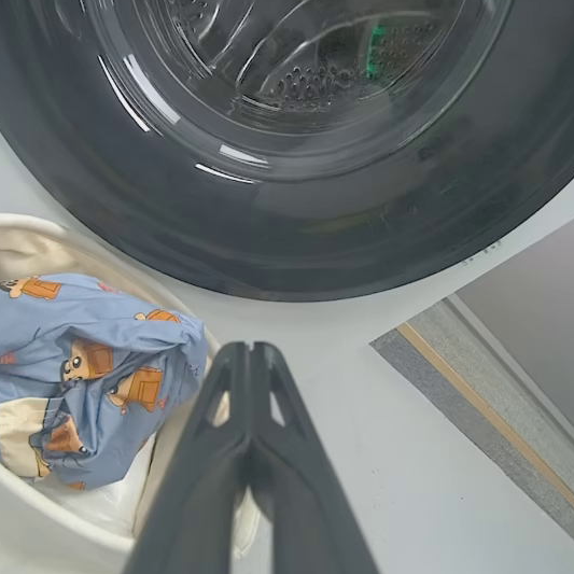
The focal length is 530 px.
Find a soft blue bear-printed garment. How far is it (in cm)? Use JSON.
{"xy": [50, 337], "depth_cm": 37.3}
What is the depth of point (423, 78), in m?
0.378
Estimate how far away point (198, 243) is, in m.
0.439
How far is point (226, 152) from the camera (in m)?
0.440
